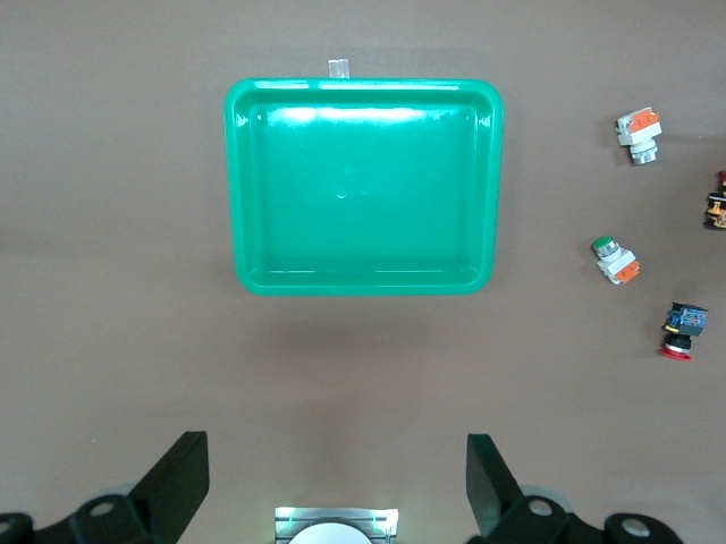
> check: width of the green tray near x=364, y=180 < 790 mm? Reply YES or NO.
YES
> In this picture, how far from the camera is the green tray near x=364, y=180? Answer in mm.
569 mm
